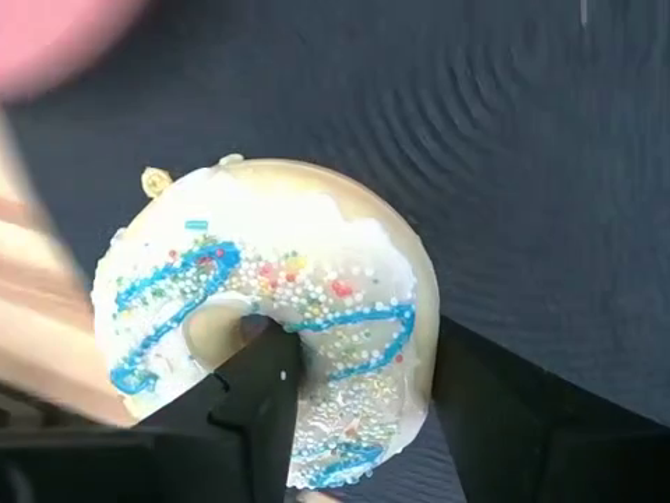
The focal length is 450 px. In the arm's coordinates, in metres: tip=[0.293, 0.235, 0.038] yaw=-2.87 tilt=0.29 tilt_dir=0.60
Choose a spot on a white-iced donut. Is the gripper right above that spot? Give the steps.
White-iced donut: at (277, 308)
Spot straight below the gripper: (361, 332)
Offset right in the picture ≈ -0.014 m
Offset up in the picture ≈ 0.015 m
Picture right, in the arm's axes = (cos(yaw), sin(yaw)) = (cos(-2.87), sin(-2.87)) = (-0.963, -0.268)
Picture up, in the arm's axes = (-sin(yaw), cos(yaw)) = (0.268, -0.963)
Move = offset right × picture right + offset up × picture up = -0.014 × (-0.963, -0.268) + 0.015 × (0.268, -0.963) = (0.018, -0.011) m
Goal = tip + move = (0.293, 0.235) + (0.018, -0.011) = (0.311, 0.224) m
Distance to move = √(0.018² + (-0.011)²) = 0.021 m
Lined up (within 0.02 m)? 0.021 ≥ 0.02, so no
